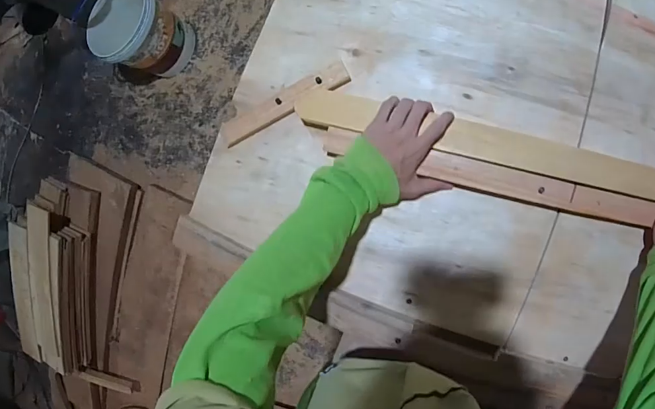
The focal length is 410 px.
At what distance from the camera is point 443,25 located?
0.530m

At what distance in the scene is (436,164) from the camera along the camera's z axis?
1.683ft

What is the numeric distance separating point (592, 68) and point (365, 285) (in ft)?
1.513

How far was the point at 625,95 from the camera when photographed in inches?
18.57

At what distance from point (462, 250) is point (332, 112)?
0.856ft

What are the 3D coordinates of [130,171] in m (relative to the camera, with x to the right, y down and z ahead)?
(-0.819, -0.107, 1.549)

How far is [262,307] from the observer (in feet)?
1.149

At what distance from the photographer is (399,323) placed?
1.799 ft

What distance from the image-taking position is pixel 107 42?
114.7 centimetres

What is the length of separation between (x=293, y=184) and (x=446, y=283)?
257 millimetres

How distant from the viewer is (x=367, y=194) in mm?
476

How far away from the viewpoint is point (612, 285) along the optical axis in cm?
49.4

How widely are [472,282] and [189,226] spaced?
0.427 meters

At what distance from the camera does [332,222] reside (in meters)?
0.442

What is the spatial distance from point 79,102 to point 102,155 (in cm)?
31.0

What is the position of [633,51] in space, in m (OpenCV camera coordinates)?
(0.472, -0.217, 0.461)

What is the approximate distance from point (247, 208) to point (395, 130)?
9.75 inches

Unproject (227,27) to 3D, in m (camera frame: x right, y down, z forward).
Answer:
(-0.401, -0.671, 1.436)
